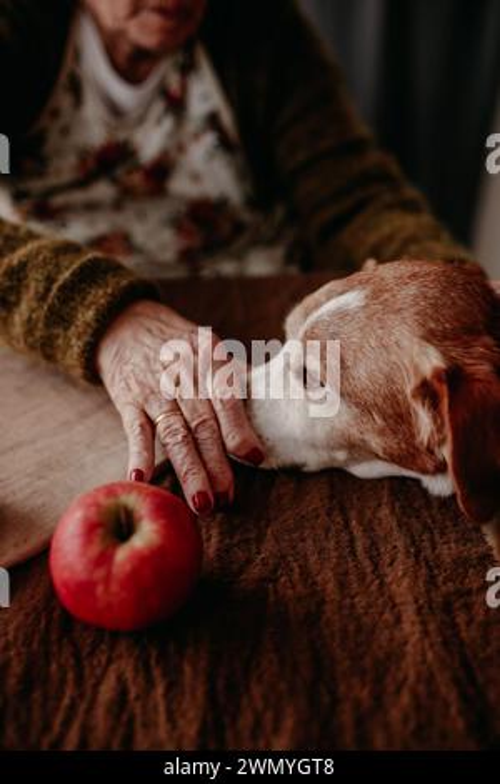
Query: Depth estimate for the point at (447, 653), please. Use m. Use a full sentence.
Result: In camera coordinates, the point at (447, 653) has a depth of 0.495 meters.
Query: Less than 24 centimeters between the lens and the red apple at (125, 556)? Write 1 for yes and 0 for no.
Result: 0
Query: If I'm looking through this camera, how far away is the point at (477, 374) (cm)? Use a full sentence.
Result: From the lens, the point at (477, 374) is about 56.1 centimeters away.
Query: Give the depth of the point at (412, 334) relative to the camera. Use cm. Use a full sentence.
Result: The distance between the lens and the point at (412, 334) is 58.3 centimeters.
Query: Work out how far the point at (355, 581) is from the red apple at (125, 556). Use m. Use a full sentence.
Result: Going straight from the point at (355, 581) to the red apple at (125, 556) covers 0.119 meters.
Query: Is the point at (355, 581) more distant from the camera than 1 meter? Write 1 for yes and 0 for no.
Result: 0
